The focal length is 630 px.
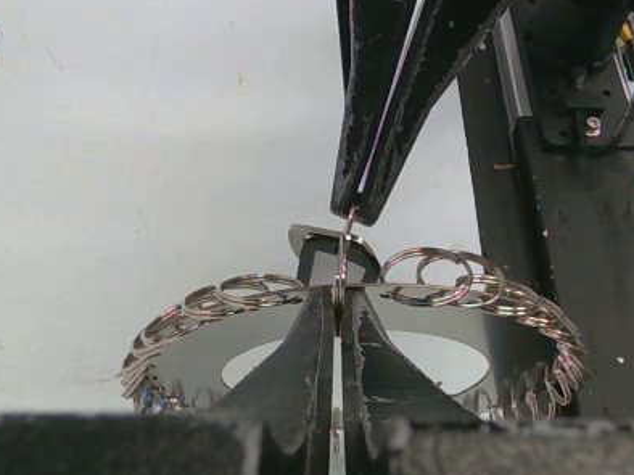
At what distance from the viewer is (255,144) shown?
446 millimetres

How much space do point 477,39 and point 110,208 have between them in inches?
13.26

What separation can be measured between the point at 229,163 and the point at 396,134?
307 millimetres

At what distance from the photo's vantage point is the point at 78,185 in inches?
16.82

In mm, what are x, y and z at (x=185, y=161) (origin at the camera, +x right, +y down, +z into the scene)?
(-90, -52, 438)

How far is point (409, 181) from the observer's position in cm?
43.1

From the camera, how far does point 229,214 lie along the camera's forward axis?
416mm

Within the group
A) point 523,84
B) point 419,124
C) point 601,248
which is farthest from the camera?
point 523,84

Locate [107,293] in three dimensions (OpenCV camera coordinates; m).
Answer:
(-0.127, 0.034, 0.386)

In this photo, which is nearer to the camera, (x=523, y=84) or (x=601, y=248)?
(x=601, y=248)

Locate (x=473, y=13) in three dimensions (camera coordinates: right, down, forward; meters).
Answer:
(0.031, -0.044, 0.122)

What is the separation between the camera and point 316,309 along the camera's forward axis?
0.13 m

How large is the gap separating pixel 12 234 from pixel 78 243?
44mm

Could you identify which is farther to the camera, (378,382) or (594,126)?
(594,126)

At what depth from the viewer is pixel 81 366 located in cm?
36.3

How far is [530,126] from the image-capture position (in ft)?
1.46

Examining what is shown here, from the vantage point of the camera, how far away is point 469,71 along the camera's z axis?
488 millimetres

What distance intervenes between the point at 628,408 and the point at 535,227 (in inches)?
4.93

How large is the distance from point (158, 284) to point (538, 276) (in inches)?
9.38

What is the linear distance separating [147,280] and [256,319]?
0.751ft

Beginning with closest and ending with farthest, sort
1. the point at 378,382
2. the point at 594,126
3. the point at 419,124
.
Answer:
the point at 378,382
the point at 419,124
the point at 594,126

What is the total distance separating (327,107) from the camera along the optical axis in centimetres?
46.4

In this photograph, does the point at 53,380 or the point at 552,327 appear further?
the point at 53,380
